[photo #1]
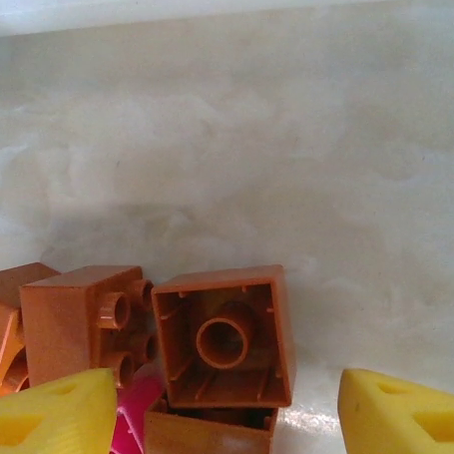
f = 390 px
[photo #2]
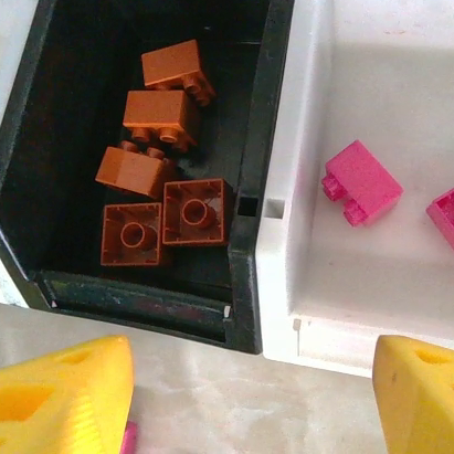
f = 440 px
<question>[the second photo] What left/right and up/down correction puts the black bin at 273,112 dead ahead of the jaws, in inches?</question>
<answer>0.3 right, 1.2 up</answer>
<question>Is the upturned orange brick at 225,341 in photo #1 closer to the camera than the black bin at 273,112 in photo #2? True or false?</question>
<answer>true</answer>
